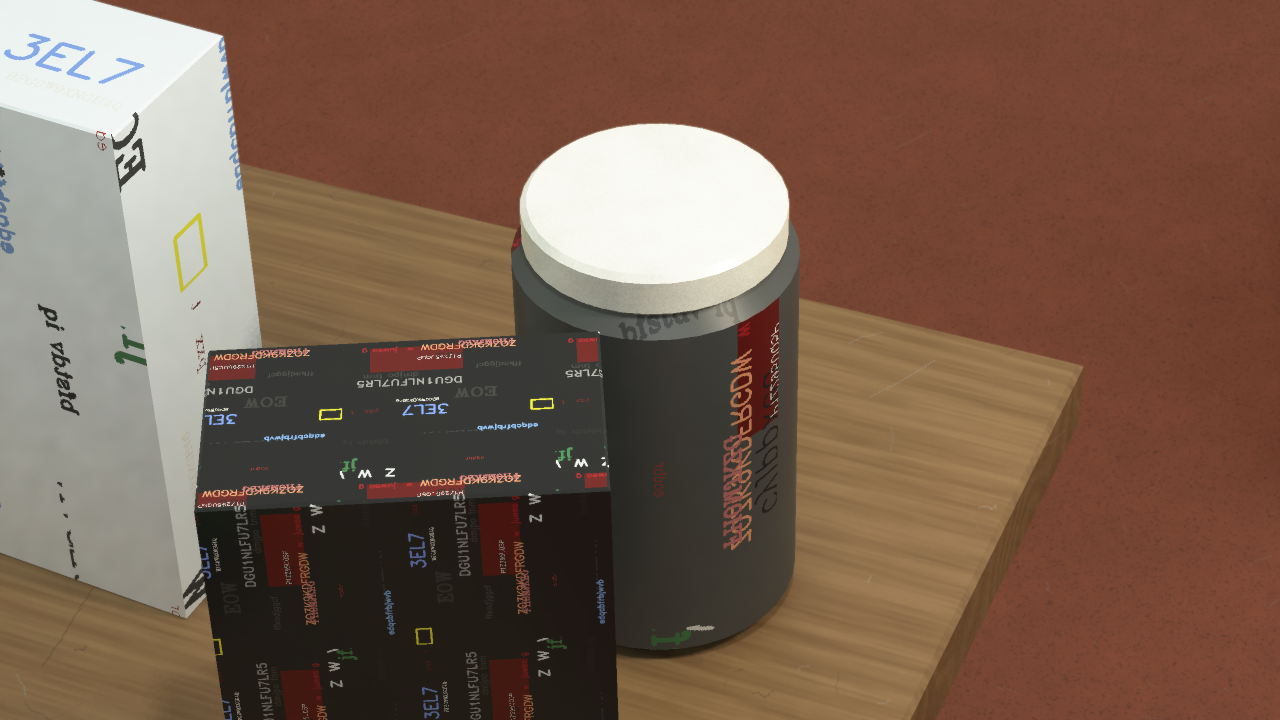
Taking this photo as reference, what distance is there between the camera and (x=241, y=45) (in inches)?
94.70

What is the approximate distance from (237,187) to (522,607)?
0.698 ft

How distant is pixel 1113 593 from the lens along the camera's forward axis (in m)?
1.904

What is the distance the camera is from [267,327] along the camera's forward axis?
1116mm

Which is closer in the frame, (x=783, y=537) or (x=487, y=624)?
(x=487, y=624)

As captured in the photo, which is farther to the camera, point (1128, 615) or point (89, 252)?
point (1128, 615)

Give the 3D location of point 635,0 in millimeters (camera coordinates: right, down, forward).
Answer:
(-4, -285, 2445)

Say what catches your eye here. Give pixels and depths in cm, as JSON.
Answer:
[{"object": "jar", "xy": [678, 363], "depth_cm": 90.1}]

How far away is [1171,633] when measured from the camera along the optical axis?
6.153ft

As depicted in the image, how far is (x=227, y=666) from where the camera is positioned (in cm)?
80.7

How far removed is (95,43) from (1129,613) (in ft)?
3.633

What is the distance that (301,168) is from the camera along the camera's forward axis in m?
2.275

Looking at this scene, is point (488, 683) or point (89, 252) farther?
point (89, 252)

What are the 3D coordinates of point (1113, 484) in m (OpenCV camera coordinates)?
(0.305, 0.080, 1.983)

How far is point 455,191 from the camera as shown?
2248 mm

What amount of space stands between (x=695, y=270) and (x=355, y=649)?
0.521 feet

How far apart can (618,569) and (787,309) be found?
0.101 meters

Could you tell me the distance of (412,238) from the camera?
1.156 metres
